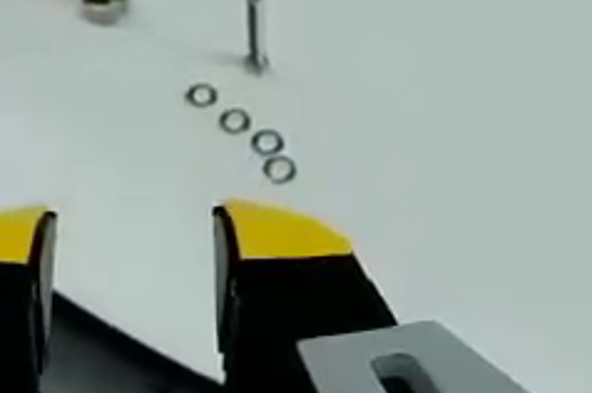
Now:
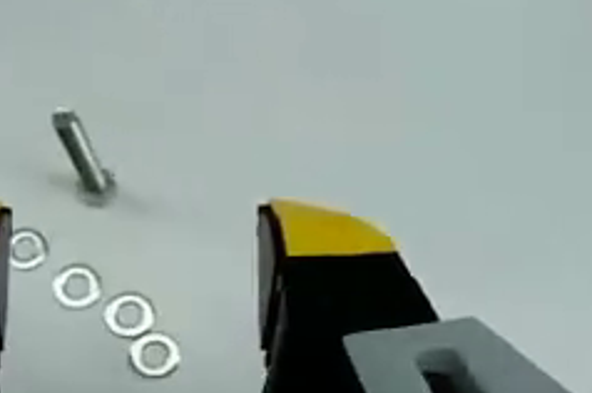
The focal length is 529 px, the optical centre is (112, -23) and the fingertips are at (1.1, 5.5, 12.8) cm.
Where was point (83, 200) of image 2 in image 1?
[246, 69]
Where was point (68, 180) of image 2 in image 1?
[237, 56]
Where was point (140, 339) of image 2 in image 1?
[274, 158]
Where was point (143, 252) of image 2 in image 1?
[286, 107]
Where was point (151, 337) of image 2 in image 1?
[283, 156]
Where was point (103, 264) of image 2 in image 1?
[256, 111]
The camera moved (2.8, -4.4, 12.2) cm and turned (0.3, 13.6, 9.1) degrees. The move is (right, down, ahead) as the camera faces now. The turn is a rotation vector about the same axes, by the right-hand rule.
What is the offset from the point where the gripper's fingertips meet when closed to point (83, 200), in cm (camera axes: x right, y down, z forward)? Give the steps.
In image 1: (246, 69)
Lens distortion: too large to triangulate
Depth: about 21.5 cm
Right of the camera: about -1.3 cm
Down from the camera: about 9.7 cm
Offset = (right, down, depth) - fingertips = (-1.3, 9.7, 21.5) - (1.1, 5.5, 12.8) = (-2.4, 4.2, 8.7) cm
If I closed now, would that point be between the fingertips? no
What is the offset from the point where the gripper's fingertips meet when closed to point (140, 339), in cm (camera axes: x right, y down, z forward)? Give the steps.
In image 1: (274, 158)
Lens distortion: too large to triangulate
Depth: about 16.6 cm
Right of the camera: about 1.1 cm
Down from the camera: about 13.8 cm
Offset = (right, down, depth) - fingertips = (1.1, 13.8, 16.6) - (1.1, 5.5, 12.8) = (0.0, 8.3, 3.8) cm
If I closed now, would that point be between the fingertips? no
